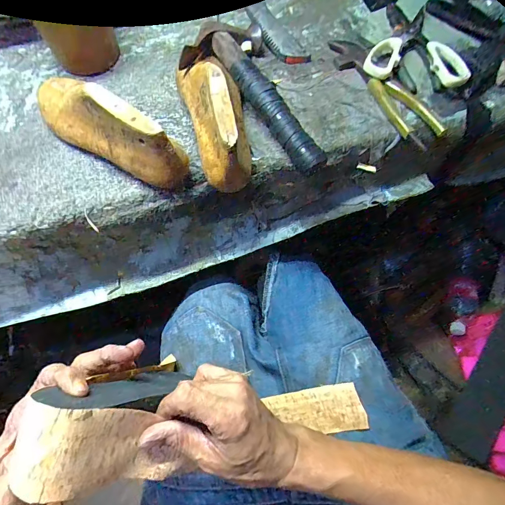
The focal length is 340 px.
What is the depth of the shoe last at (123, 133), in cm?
38.4
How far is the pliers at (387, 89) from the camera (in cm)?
45.8
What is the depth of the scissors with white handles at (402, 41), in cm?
47.5
